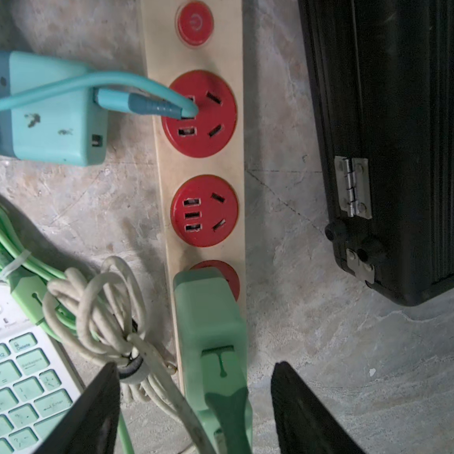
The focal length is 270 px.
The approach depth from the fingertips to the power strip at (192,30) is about 8 cm.
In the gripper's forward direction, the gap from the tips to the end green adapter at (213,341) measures 1 cm.
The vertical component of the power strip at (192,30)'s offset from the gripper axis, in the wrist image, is 11 cm up.
